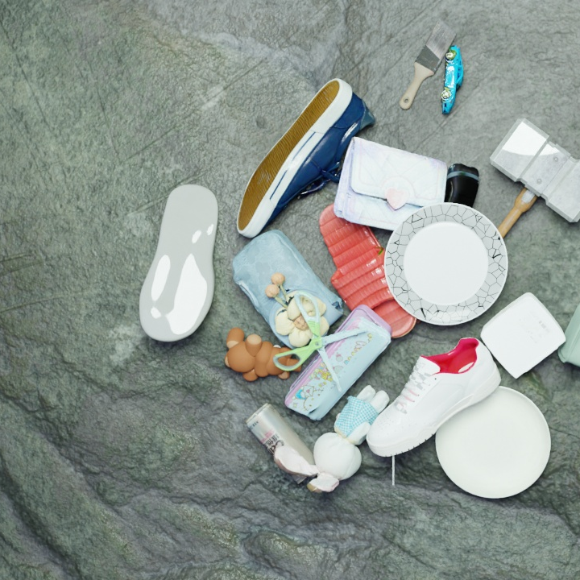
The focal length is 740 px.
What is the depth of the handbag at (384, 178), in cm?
114.7
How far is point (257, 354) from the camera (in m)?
1.195
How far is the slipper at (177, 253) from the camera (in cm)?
123.3
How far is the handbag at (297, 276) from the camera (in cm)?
118.4
